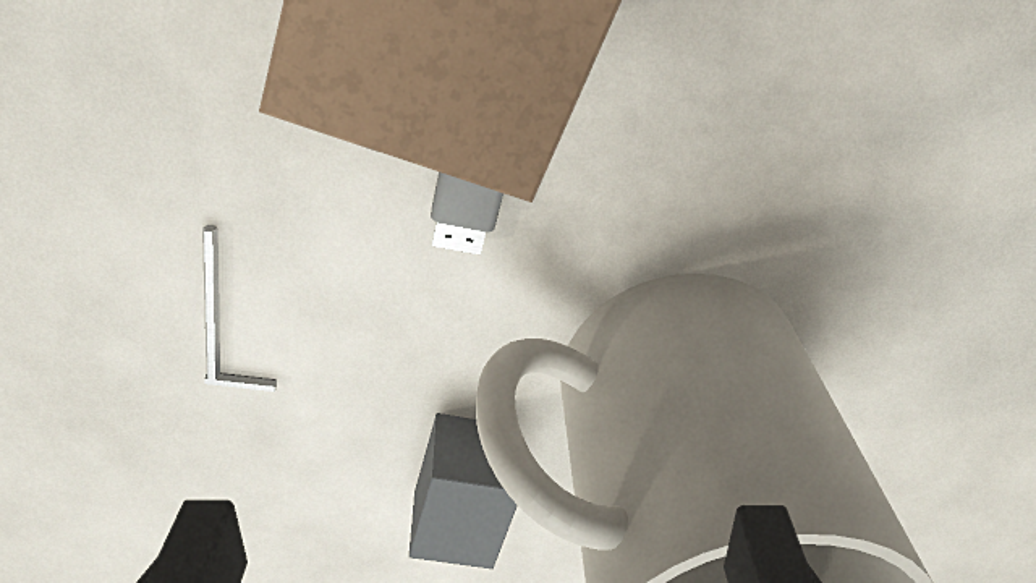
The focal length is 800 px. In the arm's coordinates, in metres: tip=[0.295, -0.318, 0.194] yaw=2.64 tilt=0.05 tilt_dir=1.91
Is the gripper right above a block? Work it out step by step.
Block: pixel (458, 499)
Going straight down, the gripper lands at: (484, 243)
Offset right in the image ~ -0.009 m
Offset up in the image ~ -0.077 m
Image right, in the arm's axes = (cos(yaw), sin(yaw)) = (cos(2.64), sin(2.64)) = (-0.877, 0.481)
Image up, in the arm's axes = (-sin(yaw), cos(yaw)) = (-0.481, -0.877)
Move = offset right * image right + offset up * image up = -0.009 * (-0.877, 0.481) + (-0.077) * (-0.481, -0.877) = (0.045, 0.063) m
New position = tip + move = (0.295, -0.318) + (0.045, 0.063) = (0.340, -0.255) m
Distance to move = sqrt(0.045**2 + 0.063**2) = 0.077 m
Lined up (within 0.02 m)? 0.077 >= 0.02, so no
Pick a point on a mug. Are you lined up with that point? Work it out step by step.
Mug: pixel (692, 439)
Going straight down, the gripper lands at: (484, 243)
Offset right in the image ~ 0.048 m
Offset up in the image ~ -0.015 m
Image right, in the arm's axes = (cos(yaw), sin(yaw)) = (cos(2.64), sin(2.64)) = (-0.877, 0.481)
Image up, in the arm's axes = (-sin(yaw), cos(yaw)) = (-0.481, -0.877)
Move = offset right * image right + offset up * image up = 0.048 * (-0.877, 0.481) + (-0.015) * (-0.481, -0.877) = (-0.035, 0.036) m
New position = tip + move = (0.295, -0.318) + (-0.035, 0.036) = (0.260, -0.282) m
Distance to move = sqrt((-0.035)**2 + 0.036**2) = 0.050 m
Lined up (within 0.02 m)? 0.050 >= 0.02, so no
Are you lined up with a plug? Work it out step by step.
Plug: pixel (463, 214)
Going straight down, the gripper lands at: (484, 243)
Offset right in the image ~ -0.005 m
Offset up in the image ~ 0.014 m
Image right, in the arm's axes = (cos(yaw), sin(yaw)) = (cos(2.64), sin(2.64)) = (-0.877, 0.481)
Image up, in the arm's axes = (-sin(yaw), cos(yaw)) = (-0.481, -0.877)
Move = offset right * image right + offset up * image up = -0.005 * (-0.877, 0.481) + 0.014 * (-0.481, -0.877) = (-0.002, -0.015) m
New position = tip + move = (0.295, -0.318) + (-0.002, -0.015) = (0.293, -0.333) m
Distance to move = sqrt((-0.002)**2 + (-0.015)**2) = 0.015 m
Lined up (within 0.02 m)? 0.015 < 0.02, so yes
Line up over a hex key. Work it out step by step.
Hex key: pixel (214, 323)
Going straight down, the gripper lands at: (484, 243)
Offset right in the image ~ -0.083 m
Offset up in the image ~ -0.026 m
Image right, in the arm's axes = (cos(yaw), sin(yaw)) = (cos(2.64), sin(2.64)) = (-0.877, 0.481)
Image up, in the arm's axes = (-sin(yaw), cos(yaw)) = (-0.481, -0.877)
Move = offset right * image right + offset up * image up = -0.083 * (-0.877, 0.481) + (-0.026) * (-0.481, -0.877) = (0.085, -0.017) m
New position = tip + move = (0.295, -0.318) + (0.085, -0.017) = (0.380, -0.335) m
Distance to move = sqrt(0.085**2 + (-0.017)**2) = 0.087 m
Already lined up (within 0.02 m)? 0.087 >= 0.02, so no
